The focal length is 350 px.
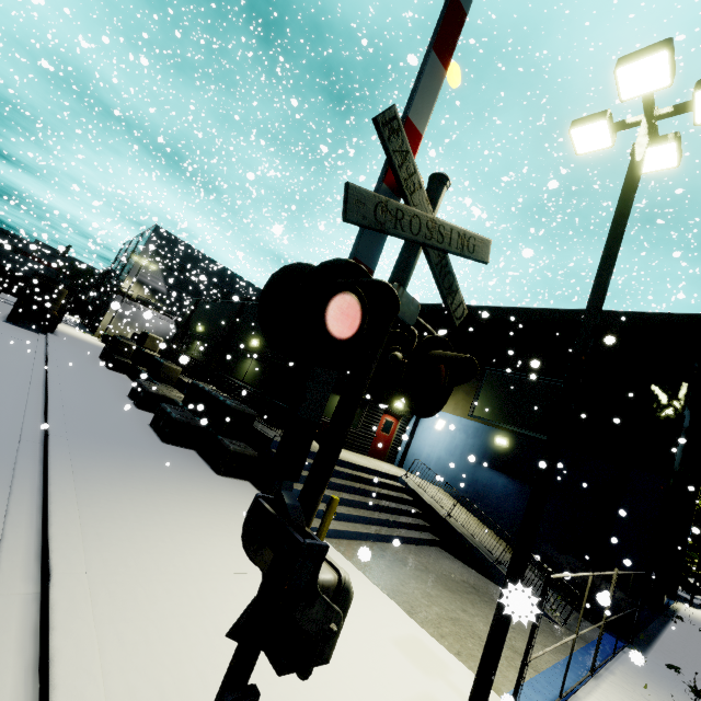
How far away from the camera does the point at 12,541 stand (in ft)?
14.4

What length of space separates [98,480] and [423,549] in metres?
9.33

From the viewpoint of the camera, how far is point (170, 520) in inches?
241

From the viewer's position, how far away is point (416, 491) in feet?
45.2

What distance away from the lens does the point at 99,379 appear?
635 inches

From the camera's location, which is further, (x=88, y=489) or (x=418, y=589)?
(x=418, y=589)

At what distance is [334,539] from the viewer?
8867 millimetres

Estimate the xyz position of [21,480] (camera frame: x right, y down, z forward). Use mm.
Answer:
(-5466, 2155, 5820)

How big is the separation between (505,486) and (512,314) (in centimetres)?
780

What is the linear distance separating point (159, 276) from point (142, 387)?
3453 cm

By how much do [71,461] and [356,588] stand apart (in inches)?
236

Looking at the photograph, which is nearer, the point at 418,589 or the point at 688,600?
the point at 418,589

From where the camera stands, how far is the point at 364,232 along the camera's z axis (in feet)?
8.88

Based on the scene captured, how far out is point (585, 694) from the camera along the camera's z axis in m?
6.46

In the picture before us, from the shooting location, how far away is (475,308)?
18250 mm

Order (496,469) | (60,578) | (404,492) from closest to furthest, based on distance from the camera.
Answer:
(60,578) → (404,492) → (496,469)

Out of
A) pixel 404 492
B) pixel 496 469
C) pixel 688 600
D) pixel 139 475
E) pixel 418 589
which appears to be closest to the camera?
pixel 139 475

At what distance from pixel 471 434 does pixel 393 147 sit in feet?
52.8

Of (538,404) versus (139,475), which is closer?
(139,475)

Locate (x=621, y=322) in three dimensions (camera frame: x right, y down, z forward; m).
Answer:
(10.46, -1.08, 13.52)

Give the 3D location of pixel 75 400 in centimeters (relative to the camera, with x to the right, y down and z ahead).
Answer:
(-874, 158, 1112)

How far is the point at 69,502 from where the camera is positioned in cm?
535

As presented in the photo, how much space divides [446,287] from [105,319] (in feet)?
154
